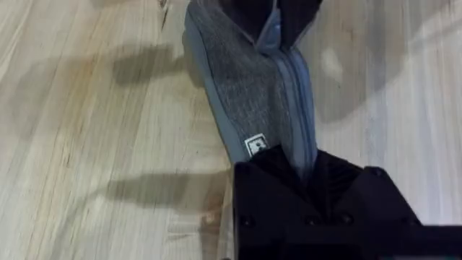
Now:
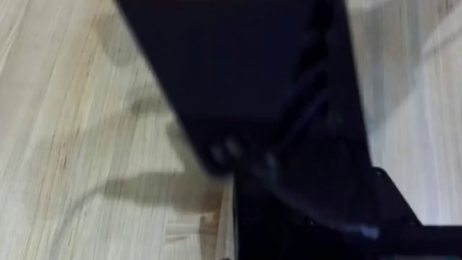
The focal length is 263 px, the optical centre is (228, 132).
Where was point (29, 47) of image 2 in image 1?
[34, 46]
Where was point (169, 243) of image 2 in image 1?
[171, 241]
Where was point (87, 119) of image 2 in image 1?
[90, 118]
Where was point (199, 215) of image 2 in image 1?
[201, 215]
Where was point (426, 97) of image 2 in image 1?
[429, 97]
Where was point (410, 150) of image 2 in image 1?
[412, 151]
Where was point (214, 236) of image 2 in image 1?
[216, 235]
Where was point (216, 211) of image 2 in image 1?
[218, 211]
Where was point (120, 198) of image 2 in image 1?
[122, 196]
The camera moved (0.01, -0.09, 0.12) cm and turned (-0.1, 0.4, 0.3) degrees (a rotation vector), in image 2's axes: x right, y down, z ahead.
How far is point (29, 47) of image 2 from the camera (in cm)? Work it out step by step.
In image 1: (34, 46)
Lens distortion: small
Without the rotation = (34, 46) rotated by (0.1, -0.4, -0.3) degrees = (31, 46)
Parallax in x = 31 - 29 = 2 px, too small to triangulate
Estimated depth ~ 26.3 cm
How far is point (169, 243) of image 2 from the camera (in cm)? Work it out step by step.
In image 1: (171, 241)
Lens distortion: small
Without the rotation = (171, 241) rotated by (0.1, -0.4, -0.3) degrees = (170, 241)
Parallax in y = 241 - 243 = -2 px, too small to triangulate
Estimated depth ~ 23.0 cm
